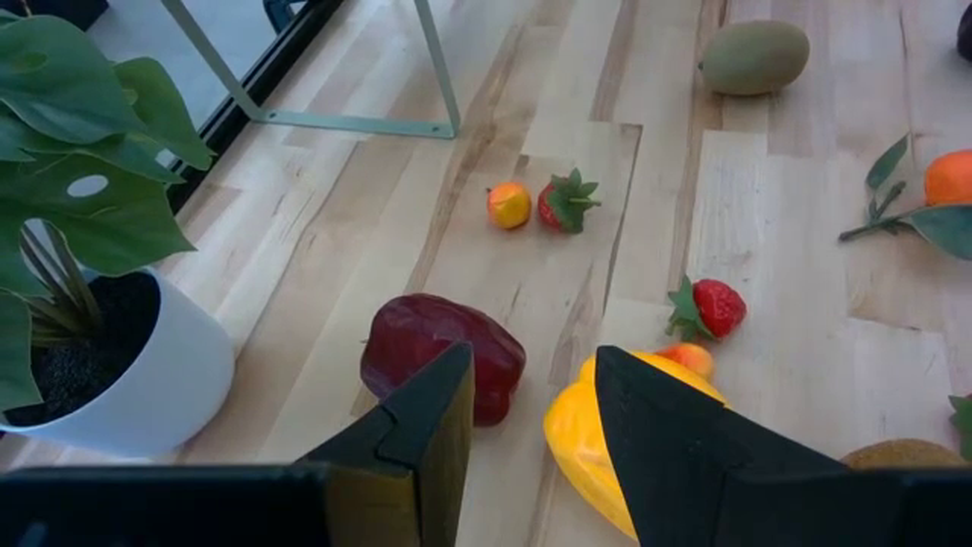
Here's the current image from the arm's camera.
Which half of the photo would you search to find the potted plant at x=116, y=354, left or right? Format: JSON
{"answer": "left"}
In a horizontally mirrored copy of this shot, the pepper at x=419, y=321 sits on which side of the potted plant, left or right? Format: JSON
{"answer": "left"}
In the unaltered camera image, is the pepper at x=419, y=321 to the right or left of the gripper? Format: JSON
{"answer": "left"}
